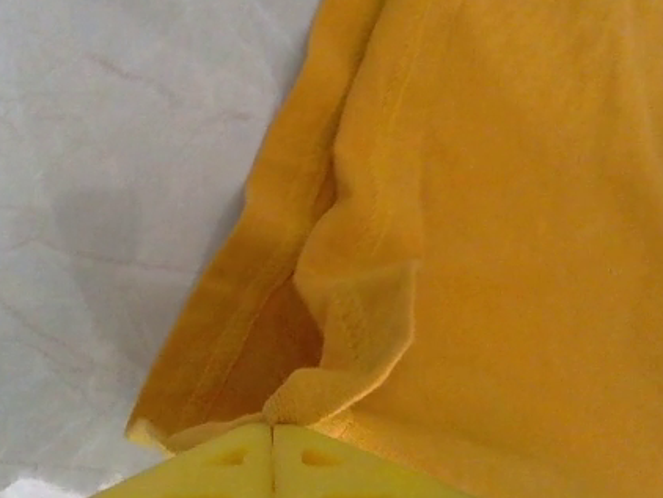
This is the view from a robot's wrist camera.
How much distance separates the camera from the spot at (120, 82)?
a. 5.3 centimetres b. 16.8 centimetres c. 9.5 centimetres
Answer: b.
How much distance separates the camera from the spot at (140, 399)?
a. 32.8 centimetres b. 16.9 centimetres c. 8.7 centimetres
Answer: b.
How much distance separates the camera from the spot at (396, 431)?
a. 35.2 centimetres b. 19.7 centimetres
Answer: b.
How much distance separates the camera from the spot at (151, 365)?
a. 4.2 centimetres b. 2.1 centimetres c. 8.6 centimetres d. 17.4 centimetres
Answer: d.
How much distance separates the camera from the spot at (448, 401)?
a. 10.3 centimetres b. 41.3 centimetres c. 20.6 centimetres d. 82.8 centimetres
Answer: c.
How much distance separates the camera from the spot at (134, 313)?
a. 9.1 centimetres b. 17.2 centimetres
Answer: b.
